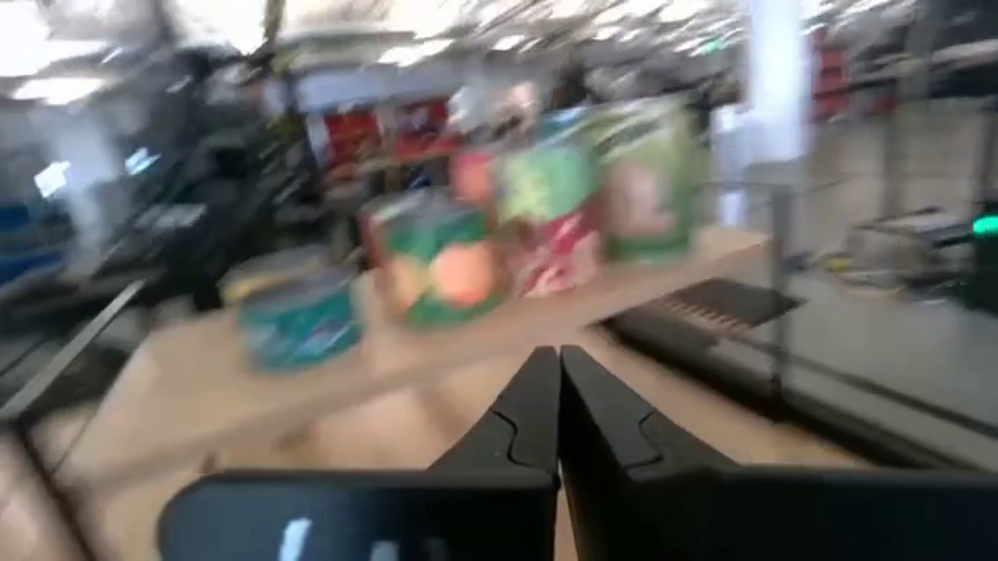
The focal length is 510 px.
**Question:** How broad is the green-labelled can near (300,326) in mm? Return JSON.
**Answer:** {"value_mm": 60}

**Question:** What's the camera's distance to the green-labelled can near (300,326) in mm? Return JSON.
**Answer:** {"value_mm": 266}

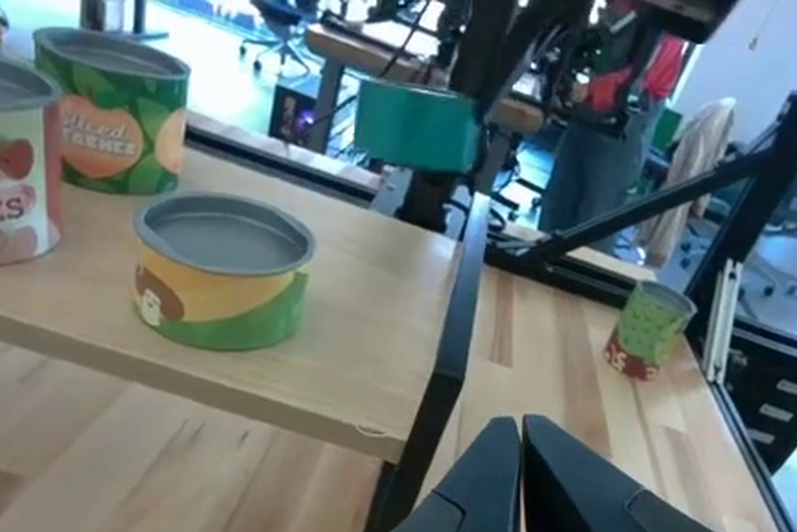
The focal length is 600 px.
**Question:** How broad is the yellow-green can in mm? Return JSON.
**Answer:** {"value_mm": 58}

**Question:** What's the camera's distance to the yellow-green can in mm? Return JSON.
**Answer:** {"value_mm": 202}

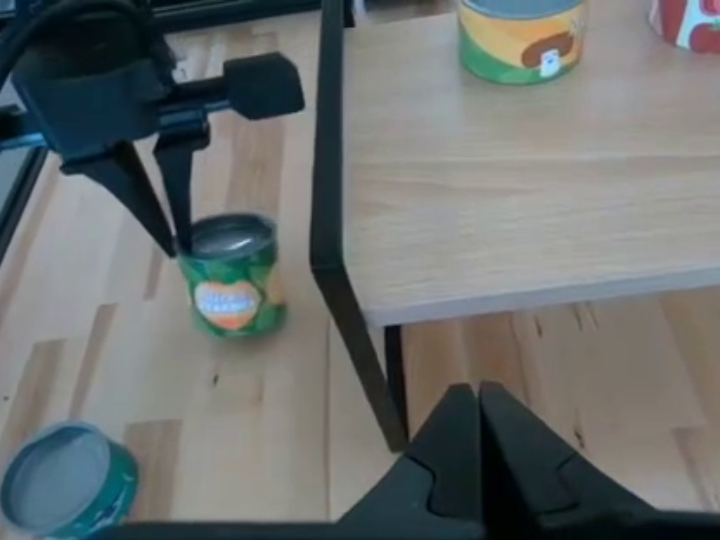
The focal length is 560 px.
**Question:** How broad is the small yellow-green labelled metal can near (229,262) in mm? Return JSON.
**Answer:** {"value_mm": 55}

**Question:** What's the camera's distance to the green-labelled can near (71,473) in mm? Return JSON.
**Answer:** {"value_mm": 318}

